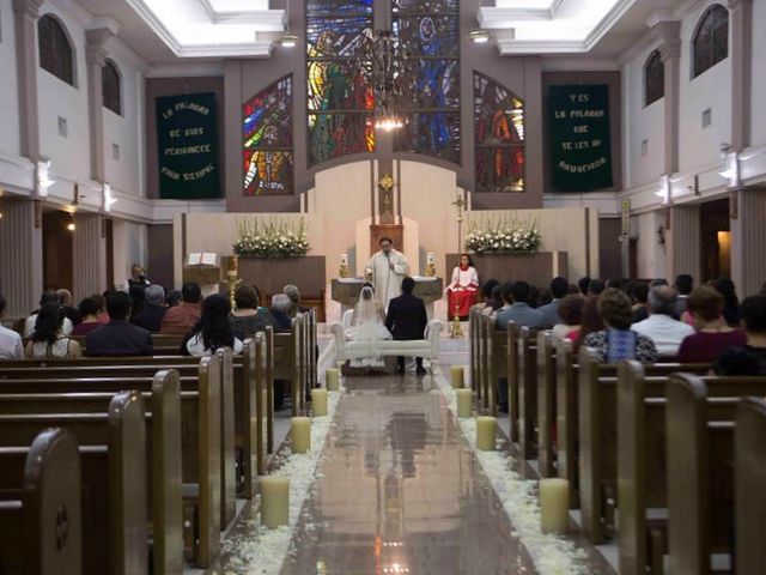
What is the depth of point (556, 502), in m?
4.723
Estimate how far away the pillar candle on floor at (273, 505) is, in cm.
488.3
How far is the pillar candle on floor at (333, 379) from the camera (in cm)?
1014.8
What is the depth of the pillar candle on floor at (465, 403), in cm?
833.6
